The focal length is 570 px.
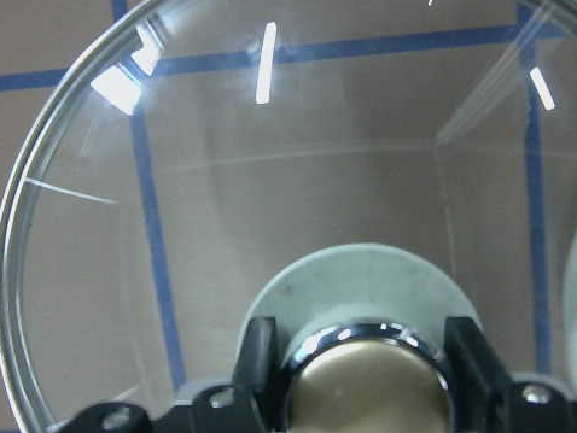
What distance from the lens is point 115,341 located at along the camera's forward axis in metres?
0.38

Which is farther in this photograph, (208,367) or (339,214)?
(208,367)

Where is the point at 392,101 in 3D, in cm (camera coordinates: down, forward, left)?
(-7.0, 34.2, -6.4)

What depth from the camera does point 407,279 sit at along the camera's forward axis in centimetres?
14.1

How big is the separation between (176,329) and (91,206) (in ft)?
0.32

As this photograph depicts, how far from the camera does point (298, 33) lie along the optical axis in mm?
338

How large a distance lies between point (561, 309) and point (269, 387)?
279 millimetres

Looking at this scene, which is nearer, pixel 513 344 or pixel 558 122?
pixel 558 122

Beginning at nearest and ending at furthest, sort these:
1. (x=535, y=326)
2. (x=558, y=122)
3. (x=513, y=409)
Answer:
(x=513, y=409), (x=558, y=122), (x=535, y=326)

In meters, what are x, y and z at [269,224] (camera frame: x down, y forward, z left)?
(0.005, 0.361, 0.012)

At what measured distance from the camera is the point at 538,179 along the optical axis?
0.34m

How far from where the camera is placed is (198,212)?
365 mm

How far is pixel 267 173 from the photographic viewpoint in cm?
35.6

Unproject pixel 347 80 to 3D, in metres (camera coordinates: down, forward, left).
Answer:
(-0.083, 0.342, -0.036)

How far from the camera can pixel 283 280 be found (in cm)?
14.8

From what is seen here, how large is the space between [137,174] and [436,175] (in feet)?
0.61

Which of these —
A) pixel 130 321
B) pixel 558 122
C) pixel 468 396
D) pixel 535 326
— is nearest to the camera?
pixel 468 396

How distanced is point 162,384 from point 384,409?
0.29 meters

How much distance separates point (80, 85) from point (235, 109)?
169 millimetres

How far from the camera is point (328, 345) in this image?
0.404 feet

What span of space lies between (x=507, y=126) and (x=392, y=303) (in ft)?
0.78

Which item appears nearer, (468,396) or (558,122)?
(468,396)

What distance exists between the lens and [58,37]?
0.36 meters
